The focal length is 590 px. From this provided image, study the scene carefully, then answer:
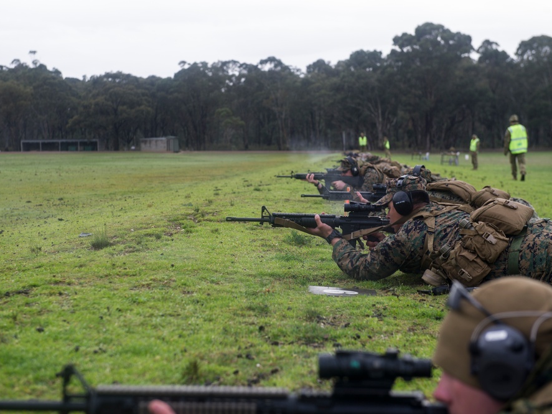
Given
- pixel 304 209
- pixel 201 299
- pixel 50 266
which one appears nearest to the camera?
pixel 201 299

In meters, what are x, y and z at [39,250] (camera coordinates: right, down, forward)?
(-3.93, 0.72, 9.72)

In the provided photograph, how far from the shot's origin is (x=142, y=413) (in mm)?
2723

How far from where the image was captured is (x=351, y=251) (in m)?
7.80

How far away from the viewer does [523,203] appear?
7.71 m

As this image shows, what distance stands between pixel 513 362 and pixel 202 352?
118 inches

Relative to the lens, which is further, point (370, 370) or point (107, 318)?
point (107, 318)

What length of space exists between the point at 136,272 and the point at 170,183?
2075 cm

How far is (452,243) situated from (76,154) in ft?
252

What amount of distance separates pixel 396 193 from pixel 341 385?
506cm

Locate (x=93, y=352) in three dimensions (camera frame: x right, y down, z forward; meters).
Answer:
(-1.51, 1.20, 4.84)

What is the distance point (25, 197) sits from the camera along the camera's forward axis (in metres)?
20.7

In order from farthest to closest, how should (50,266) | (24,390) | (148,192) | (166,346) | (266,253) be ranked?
1. (148,192)
2. (266,253)
3. (50,266)
4. (166,346)
5. (24,390)

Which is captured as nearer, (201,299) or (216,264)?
(201,299)

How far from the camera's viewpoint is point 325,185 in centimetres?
1684

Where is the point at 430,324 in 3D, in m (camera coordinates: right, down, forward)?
(1.57, 1.19, 5.99)

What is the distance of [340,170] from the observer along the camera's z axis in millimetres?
15912

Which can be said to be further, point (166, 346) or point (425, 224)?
point (425, 224)

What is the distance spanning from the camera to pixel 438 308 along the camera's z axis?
648 cm

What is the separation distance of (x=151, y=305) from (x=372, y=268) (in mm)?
2836

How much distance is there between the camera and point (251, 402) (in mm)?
2725

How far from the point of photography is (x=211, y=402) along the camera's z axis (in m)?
2.72

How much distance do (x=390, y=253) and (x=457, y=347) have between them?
14.9 feet
